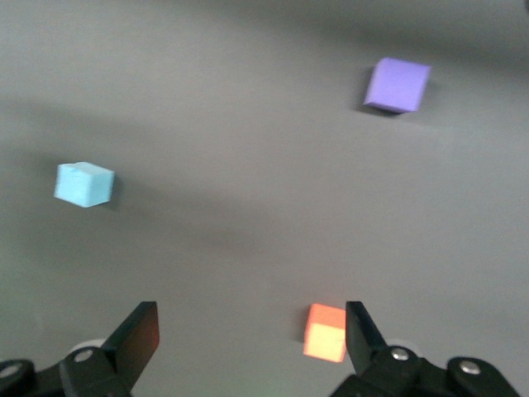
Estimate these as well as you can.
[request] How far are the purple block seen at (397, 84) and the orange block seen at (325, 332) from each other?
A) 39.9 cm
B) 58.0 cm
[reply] A)
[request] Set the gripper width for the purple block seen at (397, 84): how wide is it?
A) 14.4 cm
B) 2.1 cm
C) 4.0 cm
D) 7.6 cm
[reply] D)
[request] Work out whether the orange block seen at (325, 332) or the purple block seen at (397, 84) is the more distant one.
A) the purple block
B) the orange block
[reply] B)
